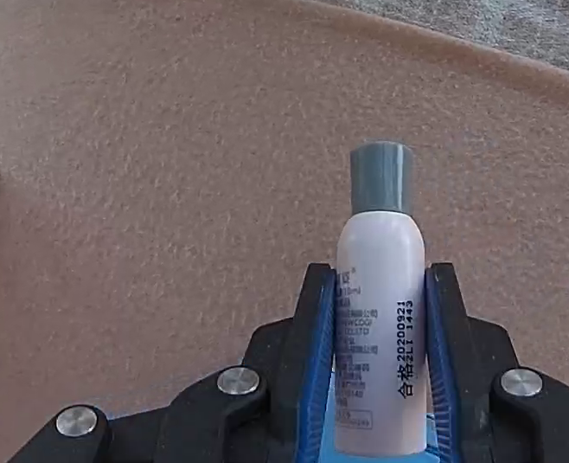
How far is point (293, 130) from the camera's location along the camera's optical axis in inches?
7.23

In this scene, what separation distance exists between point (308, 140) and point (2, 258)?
129 millimetres

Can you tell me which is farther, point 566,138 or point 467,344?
point 566,138

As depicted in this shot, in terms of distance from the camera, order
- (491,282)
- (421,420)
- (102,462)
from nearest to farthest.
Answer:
(102,462) < (421,420) < (491,282)

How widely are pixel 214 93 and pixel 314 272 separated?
0.330 ft

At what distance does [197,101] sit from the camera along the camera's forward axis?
0.639ft

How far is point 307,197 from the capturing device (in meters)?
0.175

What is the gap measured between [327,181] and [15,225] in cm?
12.4

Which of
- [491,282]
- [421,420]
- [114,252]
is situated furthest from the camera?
[114,252]

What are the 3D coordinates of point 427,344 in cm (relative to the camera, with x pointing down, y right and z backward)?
(2.5, 3.0, -11.3)

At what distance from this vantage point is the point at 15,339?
0.180 metres

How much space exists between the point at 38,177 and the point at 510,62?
18.8cm

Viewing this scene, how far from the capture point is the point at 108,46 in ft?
0.696

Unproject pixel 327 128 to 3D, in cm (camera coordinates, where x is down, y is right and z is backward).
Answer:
(-3.5, 1.5, -18.1)

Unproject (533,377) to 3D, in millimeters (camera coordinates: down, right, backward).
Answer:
(25, 39, -79)

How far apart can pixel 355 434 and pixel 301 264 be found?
0.065 m

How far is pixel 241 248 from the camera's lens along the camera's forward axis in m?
0.174

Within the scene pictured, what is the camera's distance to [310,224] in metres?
0.172

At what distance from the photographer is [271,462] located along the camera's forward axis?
2.89 inches

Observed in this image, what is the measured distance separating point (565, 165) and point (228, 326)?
0.402 feet

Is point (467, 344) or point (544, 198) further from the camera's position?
point (544, 198)

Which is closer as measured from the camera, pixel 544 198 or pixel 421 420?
pixel 421 420

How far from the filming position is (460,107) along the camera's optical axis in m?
0.174
